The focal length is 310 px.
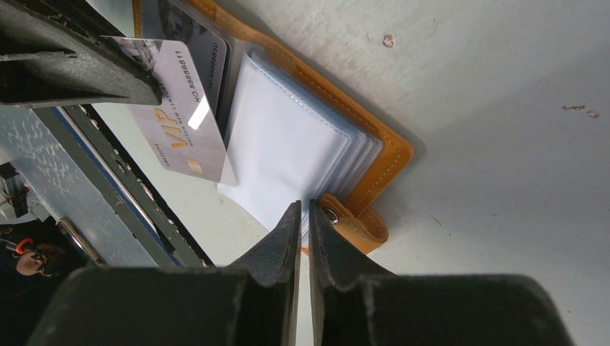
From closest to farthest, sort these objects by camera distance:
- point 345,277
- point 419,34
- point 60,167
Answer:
point 345,277, point 419,34, point 60,167

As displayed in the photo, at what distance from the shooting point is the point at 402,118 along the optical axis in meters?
0.115

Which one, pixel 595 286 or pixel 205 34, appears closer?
pixel 595 286

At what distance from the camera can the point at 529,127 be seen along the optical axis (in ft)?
0.308

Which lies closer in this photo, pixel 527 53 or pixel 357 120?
pixel 527 53

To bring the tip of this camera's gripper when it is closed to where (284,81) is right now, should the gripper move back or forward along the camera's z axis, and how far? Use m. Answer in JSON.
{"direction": "back", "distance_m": 0.028}

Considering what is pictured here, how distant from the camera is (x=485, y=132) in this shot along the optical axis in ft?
0.333

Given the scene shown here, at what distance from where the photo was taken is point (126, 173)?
297 mm

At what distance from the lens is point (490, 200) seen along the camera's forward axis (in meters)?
0.112

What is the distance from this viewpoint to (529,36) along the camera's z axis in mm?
83

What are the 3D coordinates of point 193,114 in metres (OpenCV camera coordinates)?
(-0.055, -0.028, 0.148)

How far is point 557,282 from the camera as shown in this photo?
0.373ft

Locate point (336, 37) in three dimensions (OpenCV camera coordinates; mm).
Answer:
(10, -50, 114)

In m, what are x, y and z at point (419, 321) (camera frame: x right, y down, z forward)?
(0.011, 0.014, 0.030)

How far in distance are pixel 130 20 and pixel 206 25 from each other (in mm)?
76

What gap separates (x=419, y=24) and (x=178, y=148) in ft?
0.443

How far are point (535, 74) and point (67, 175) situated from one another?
505mm

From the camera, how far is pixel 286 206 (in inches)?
6.21

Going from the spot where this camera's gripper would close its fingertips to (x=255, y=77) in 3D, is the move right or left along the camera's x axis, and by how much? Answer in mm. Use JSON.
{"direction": "left", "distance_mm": 20}

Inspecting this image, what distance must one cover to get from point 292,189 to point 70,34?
0.362 ft

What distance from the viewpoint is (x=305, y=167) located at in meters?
0.136

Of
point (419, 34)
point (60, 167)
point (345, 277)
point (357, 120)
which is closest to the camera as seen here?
point (345, 277)

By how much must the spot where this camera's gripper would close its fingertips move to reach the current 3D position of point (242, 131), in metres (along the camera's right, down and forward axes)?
(-0.029, -0.036, -0.003)

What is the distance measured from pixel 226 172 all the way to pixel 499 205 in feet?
0.424

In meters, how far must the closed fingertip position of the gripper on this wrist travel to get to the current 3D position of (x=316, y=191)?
0.014

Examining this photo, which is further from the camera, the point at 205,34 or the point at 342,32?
the point at 205,34

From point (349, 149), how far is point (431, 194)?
3.8cm
